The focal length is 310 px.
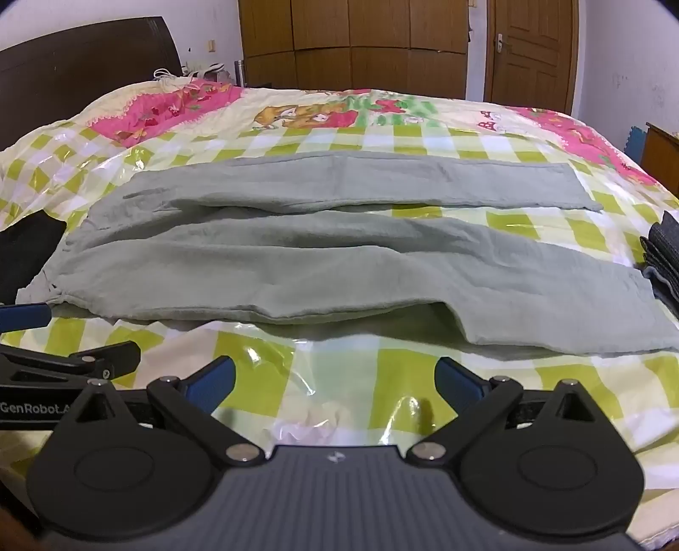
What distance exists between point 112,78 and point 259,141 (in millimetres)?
993

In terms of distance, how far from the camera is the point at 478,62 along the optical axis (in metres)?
2.024

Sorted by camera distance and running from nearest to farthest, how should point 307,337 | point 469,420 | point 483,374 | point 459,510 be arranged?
point 459,510
point 469,420
point 483,374
point 307,337

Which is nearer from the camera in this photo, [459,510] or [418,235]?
[459,510]

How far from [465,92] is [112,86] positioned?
223.4 centimetres

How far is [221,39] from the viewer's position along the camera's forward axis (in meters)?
1.667

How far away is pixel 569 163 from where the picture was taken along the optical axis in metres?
0.434

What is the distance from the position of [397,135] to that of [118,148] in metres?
0.700

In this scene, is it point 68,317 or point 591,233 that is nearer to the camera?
point 68,317

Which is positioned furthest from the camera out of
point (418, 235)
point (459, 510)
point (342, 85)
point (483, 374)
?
point (342, 85)

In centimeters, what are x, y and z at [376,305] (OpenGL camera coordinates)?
(2.8, -1.3, -20.9)

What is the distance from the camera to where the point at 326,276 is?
0.259 m

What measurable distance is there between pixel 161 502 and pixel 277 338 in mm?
181

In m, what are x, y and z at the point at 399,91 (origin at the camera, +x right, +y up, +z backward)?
(0.484, 1.430, -1.988)

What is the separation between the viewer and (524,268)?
26.8 cm

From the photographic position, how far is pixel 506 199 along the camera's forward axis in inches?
14.28

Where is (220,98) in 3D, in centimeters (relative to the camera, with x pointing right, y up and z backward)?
(-46.4, 76.6, -107.4)

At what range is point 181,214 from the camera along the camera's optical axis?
34.5 centimetres

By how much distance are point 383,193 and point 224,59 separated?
7.368 feet

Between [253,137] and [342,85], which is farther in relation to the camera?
[342,85]

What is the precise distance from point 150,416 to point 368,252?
0.226m

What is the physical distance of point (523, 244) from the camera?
0.285 meters

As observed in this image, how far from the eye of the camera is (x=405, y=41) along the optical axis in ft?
5.618
